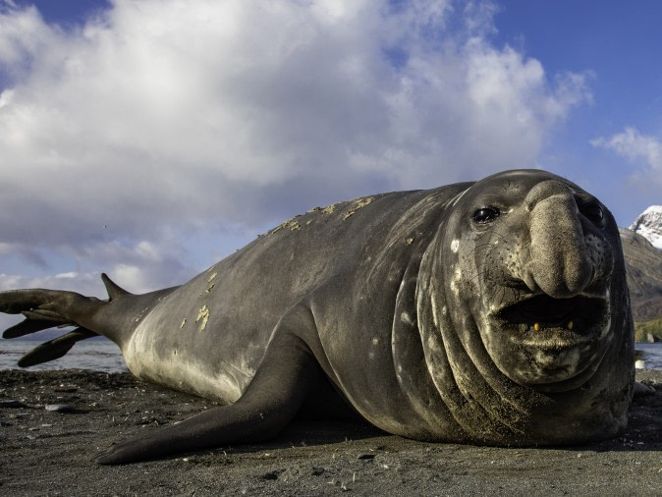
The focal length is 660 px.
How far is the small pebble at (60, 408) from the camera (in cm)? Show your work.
Edges: (44, 408), (75, 408)
Real span ≈ 28.8 cm
Span in the image = 75 − 44 = 31 px
Distance = focal length × real span ÷ span in the image = 660 × 28.8 ÷ 31 = 613.2 cm
